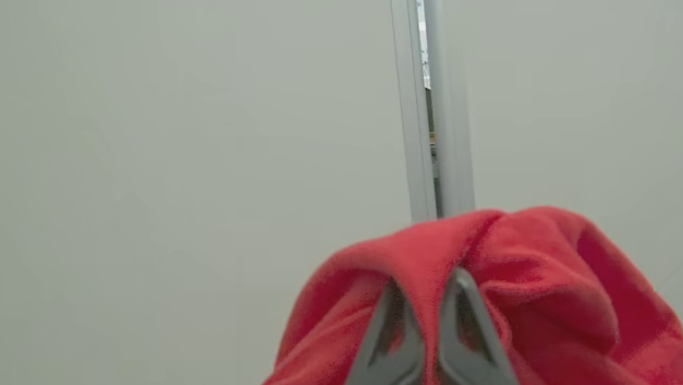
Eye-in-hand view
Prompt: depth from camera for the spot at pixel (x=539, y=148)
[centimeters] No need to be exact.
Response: Roughly 57 cm from the viewpoint.

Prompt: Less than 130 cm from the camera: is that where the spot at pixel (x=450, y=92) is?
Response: yes

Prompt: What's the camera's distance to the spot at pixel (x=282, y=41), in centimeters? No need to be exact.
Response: 54 cm from the camera.

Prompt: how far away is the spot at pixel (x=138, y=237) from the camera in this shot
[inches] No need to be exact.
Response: 20 in or so.

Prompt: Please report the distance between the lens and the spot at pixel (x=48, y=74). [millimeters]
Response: Estimated at 501 mm.

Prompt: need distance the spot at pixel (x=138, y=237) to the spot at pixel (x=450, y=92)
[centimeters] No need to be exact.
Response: Somewhere around 33 cm.

